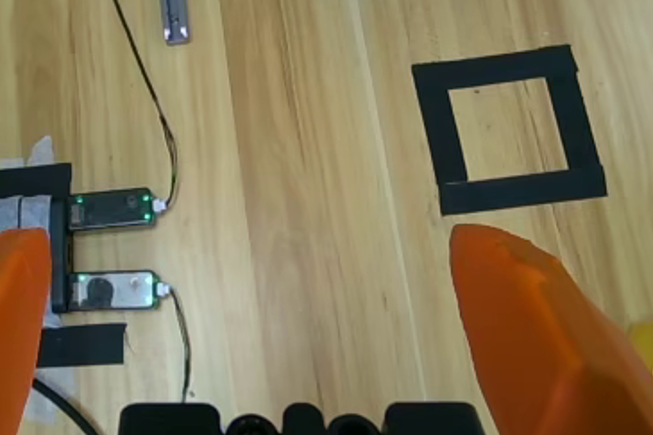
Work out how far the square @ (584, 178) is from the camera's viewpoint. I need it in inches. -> About 17.0 in
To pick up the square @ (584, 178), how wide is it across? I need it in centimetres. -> About 10.1 cm
